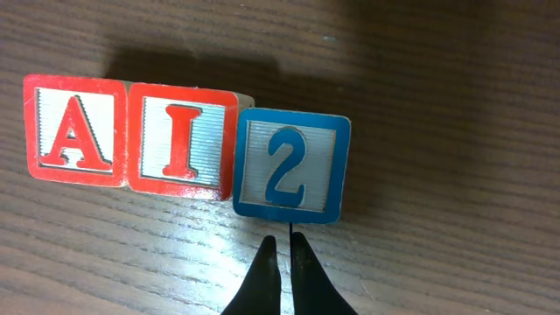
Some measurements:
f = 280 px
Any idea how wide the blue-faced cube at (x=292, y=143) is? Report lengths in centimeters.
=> Around 3.0 cm.
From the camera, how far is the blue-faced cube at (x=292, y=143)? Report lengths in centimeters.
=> Around 7.6 cm.
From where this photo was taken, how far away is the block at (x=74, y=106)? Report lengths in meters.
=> Around 0.077 m.
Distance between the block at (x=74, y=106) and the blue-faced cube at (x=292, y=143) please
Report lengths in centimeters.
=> Around 6.0 cm.
